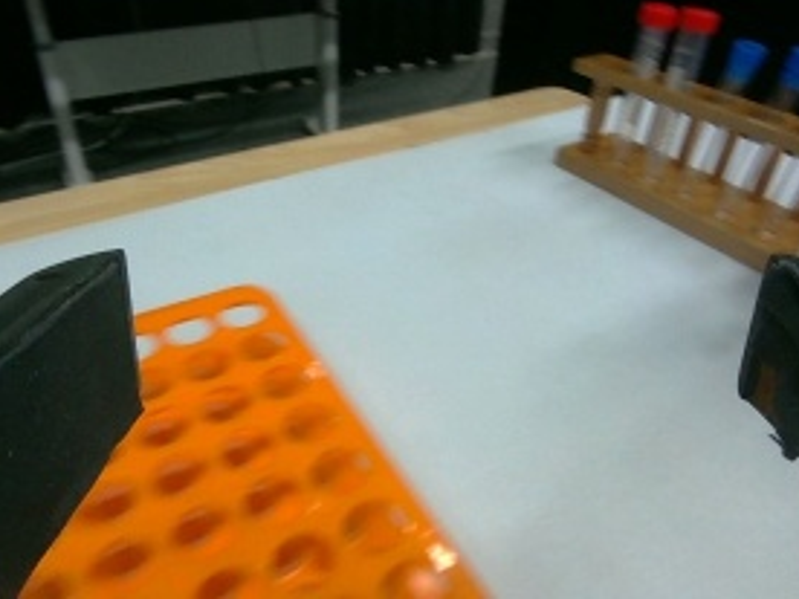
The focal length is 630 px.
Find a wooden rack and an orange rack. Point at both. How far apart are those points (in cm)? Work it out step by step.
Wooden rack: pixel (678, 195), depth ≈ 43.9 cm
Orange rack: pixel (250, 504), depth ≈ 19.2 cm
Difference across the image ≈ 27.6 cm
Depth difference = 43.9 − 19.2 = 24.7 cm
Total distance = √(difference across the image² + depth difference²) = √(27.6² + 24.7²) = 37.0 cm
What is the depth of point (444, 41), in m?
2.62
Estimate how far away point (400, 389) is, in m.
0.30
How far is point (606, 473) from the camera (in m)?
0.26
